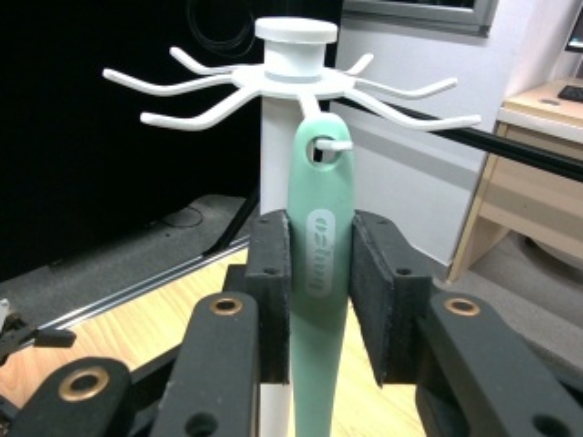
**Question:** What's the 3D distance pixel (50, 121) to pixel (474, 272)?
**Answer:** Approx. 1.79 m.

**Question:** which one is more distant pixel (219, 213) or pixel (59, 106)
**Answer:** Pixel (219, 213).

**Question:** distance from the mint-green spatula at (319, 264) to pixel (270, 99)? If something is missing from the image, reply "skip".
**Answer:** Approx. 0.07 m.

